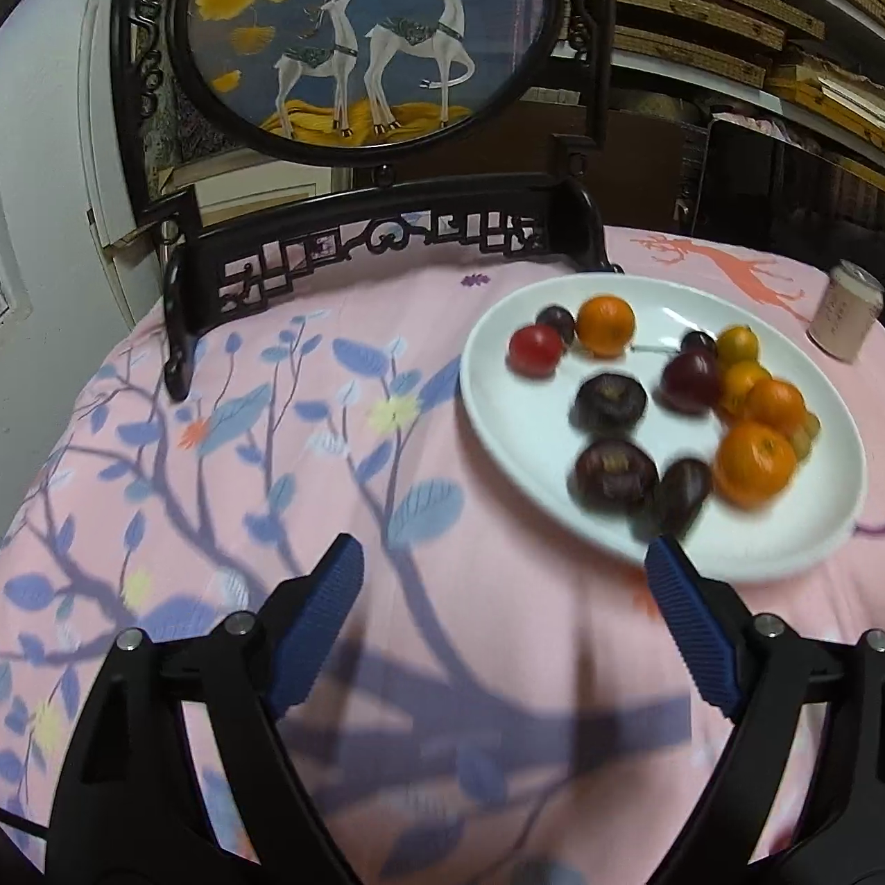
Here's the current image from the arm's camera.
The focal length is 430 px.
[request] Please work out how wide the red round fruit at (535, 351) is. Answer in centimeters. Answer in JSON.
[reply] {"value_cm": 3.1}
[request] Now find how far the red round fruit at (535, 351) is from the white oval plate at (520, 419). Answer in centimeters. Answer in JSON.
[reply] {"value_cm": 4.3}
